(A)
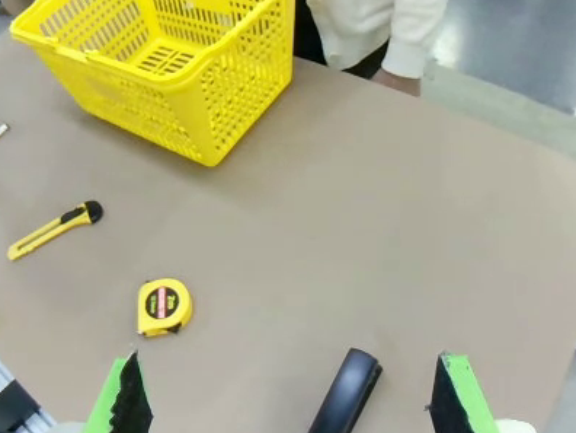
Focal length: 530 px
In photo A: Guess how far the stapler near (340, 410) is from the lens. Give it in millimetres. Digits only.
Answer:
437
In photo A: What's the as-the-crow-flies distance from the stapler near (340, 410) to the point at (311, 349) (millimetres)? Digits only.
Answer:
94
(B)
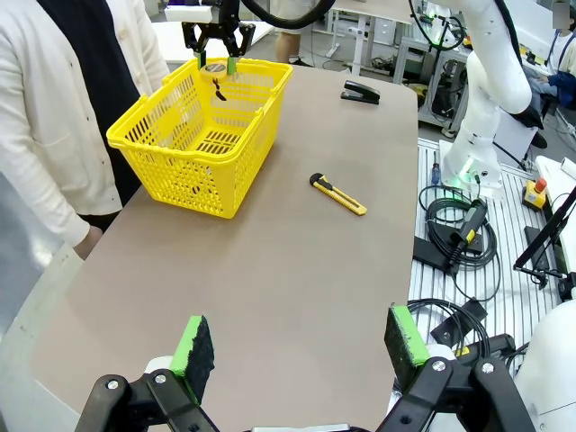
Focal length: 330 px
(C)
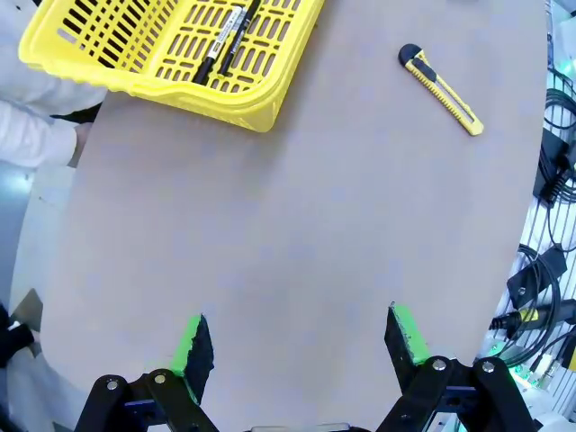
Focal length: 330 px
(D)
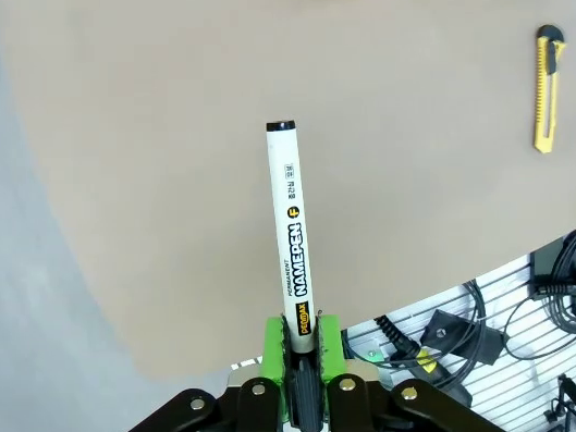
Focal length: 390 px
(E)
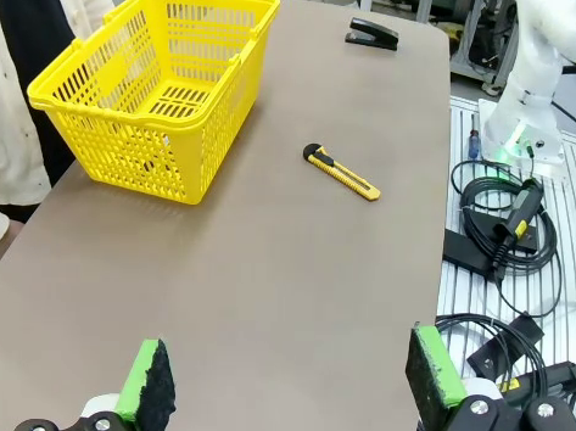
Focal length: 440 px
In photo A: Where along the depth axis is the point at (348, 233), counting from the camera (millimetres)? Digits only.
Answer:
590
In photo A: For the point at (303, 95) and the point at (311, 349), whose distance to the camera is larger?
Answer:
point at (303, 95)
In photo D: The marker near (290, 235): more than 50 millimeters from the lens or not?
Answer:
Yes
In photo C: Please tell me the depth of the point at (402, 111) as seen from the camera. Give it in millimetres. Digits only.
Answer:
362
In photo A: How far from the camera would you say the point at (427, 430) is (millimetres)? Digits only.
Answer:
457
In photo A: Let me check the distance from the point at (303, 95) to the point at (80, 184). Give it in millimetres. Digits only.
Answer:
336
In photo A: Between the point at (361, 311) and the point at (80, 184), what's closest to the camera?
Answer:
point at (361, 311)
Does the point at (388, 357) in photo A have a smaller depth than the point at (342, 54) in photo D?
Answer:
No
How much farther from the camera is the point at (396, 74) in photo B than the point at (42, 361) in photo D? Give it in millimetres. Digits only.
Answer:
754
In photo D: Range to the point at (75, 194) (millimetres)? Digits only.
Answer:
410
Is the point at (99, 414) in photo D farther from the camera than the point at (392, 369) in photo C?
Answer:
Yes
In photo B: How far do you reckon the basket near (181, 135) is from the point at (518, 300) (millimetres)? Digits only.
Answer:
929
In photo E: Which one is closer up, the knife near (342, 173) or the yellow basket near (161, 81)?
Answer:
knife
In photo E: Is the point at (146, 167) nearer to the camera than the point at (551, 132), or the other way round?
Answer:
point at (146, 167)
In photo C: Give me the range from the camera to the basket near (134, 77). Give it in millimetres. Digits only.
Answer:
183
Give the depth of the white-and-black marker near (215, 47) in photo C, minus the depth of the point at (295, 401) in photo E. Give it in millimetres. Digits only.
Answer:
-103
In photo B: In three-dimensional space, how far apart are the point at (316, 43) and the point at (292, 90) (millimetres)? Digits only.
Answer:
3206
